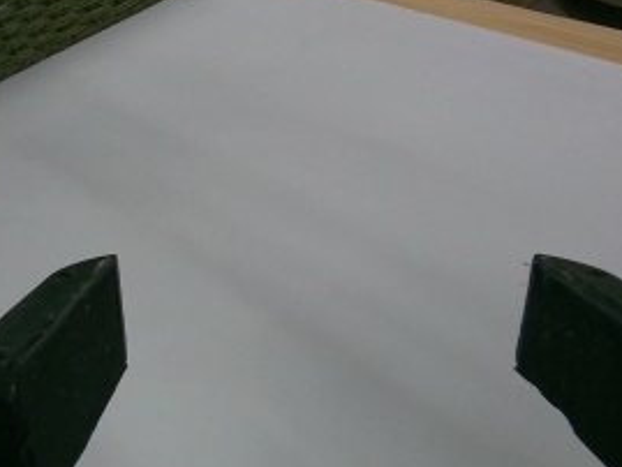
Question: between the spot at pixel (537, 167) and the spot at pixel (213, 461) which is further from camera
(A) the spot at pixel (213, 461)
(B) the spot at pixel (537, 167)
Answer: (B)

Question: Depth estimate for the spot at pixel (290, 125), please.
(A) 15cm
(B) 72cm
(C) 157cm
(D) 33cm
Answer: (D)

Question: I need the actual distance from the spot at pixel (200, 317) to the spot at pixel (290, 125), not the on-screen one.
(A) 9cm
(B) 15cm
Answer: (B)

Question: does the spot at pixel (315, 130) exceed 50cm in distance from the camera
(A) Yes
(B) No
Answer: (B)

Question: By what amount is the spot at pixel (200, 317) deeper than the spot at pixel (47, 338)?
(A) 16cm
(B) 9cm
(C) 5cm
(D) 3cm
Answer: (A)

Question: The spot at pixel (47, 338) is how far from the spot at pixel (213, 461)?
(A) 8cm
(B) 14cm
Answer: (B)

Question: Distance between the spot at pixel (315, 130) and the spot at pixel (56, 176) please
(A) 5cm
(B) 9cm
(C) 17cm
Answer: (C)

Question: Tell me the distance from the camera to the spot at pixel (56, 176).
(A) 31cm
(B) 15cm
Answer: (A)

